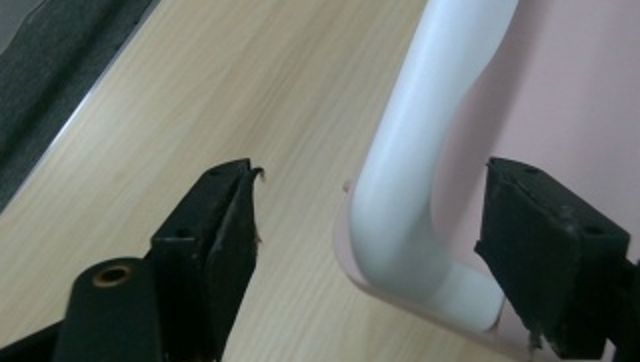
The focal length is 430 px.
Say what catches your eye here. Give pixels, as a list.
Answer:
- handle bend (401, 219)

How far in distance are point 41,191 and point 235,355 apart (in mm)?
245

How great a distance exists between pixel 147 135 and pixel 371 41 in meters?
0.227

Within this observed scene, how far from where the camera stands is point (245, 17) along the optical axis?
1.394 ft

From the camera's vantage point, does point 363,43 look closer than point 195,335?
No

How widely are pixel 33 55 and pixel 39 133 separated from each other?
0.280m

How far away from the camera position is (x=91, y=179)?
40.8 centimetres

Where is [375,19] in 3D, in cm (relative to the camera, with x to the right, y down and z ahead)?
(5.2, -15.2, 39.6)

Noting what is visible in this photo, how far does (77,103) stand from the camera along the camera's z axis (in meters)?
1.252

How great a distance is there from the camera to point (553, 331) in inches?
3.00

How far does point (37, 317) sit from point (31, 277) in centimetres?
3.6

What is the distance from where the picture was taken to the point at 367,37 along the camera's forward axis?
0.392 m

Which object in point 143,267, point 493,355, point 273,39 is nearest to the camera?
point 143,267

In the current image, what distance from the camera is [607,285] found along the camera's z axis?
70 mm

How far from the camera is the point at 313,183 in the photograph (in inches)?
14.38

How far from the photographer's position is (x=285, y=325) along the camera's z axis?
0.338 metres

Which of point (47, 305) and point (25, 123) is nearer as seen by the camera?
point (47, 305)

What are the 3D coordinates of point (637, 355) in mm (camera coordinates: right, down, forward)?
(48, 26, 65)
